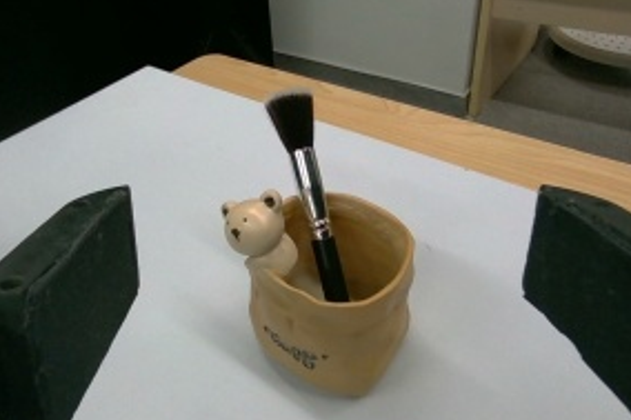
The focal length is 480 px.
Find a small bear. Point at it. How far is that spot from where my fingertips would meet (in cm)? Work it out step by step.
Where the fingertips would meet: at (325, 208), depth ≈ 11.2 cm
Small bear: at (254, 221), depth ≈ 20.5 cm
Ahead = object depth − fingertip depth = 20.5 − 11.2 = 9.3 cm
Right of the fingertips ≈ -2.3 cm
Down from the fingertips ≈ 1.1 cm
Straight-line distance = √(ahead² + right² + down²) = √(9.3² + (-2.3)² + 1.1²) = 9.6 cm
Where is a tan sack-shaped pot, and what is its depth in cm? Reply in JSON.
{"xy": [329, 341], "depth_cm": 21.1}
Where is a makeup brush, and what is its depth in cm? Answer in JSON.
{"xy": [289, 107], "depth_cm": 23.8}
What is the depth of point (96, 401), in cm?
25.6
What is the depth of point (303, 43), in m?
1.722
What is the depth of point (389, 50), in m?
1.549
